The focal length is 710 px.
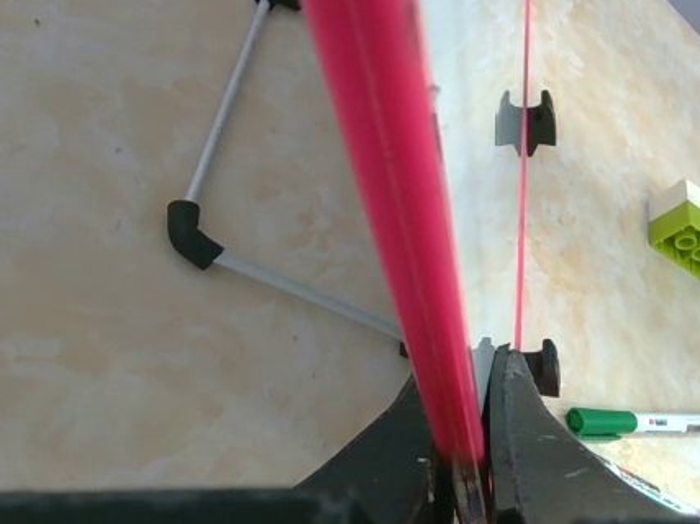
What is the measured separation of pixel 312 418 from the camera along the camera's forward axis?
259 millimetres

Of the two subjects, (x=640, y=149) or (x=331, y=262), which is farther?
(x=640, y=149)

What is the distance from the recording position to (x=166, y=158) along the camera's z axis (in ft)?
0.903

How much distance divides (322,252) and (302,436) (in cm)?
7.6

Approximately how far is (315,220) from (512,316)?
107mm

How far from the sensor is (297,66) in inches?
12.96

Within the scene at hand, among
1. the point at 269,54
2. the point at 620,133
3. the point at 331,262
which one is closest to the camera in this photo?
the point at 331,262

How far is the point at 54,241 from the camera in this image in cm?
24.1

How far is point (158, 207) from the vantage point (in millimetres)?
264

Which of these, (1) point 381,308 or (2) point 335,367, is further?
(1) point 381,308

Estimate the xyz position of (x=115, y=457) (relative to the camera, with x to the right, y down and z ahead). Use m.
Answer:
(-0.068, 0.058, 0.222)

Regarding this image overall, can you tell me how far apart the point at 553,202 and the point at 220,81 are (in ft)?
0.635

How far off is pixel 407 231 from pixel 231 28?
0.907ft

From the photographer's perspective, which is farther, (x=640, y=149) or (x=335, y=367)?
(x=640, y=149)

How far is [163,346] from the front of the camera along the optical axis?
0.243 m

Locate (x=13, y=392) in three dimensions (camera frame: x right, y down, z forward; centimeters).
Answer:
(-9.3, 3.7, 21.7)

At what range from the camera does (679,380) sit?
383 mm

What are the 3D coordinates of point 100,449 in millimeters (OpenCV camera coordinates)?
(-72, 55, 221)

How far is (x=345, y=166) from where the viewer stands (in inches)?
12.54

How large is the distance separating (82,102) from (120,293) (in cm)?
7.3

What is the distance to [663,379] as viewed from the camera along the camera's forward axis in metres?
0.375

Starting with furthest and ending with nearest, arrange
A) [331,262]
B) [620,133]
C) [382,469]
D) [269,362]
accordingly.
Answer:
[620,133], [331,262], [269,362], [382,469]

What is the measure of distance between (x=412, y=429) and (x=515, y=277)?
0.858ft
